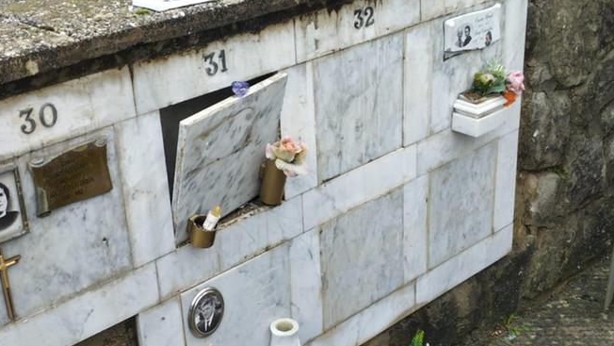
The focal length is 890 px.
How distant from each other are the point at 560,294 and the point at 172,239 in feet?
8.01

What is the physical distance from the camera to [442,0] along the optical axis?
3.18m

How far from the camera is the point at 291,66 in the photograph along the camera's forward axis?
9.05 ft

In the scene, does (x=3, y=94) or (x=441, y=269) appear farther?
(x=441, y=269)

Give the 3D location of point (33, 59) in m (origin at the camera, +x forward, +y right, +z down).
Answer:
(2.09, -0.65, -0.27)

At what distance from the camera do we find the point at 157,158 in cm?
250

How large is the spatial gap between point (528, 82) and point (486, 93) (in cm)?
41

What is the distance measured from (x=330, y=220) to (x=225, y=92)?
2.23 feet

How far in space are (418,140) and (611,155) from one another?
153cm

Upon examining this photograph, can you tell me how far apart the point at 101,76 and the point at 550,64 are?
222 centimetres

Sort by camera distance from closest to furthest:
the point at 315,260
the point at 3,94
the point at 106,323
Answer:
the point at 3,94 → the point at 106,323 → the point at 315,260

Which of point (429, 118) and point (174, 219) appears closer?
point (174, 219)

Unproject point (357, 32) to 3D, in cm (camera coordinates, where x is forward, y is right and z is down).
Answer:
(293, 16, -46)

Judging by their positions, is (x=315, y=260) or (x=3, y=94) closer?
(x=3, y=94)

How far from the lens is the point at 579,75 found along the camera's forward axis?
13.1ft

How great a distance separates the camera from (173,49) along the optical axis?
7.97ft

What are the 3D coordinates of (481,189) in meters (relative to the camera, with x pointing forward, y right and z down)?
(3.72, 0.72, 0.07)

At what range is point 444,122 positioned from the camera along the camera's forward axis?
11.2 ft

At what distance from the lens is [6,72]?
205cm

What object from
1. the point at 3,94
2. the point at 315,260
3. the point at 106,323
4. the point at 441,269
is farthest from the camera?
the point at 441,269

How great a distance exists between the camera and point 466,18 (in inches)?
129

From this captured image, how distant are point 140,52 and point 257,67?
0.42 meters

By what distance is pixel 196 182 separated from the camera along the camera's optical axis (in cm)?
257
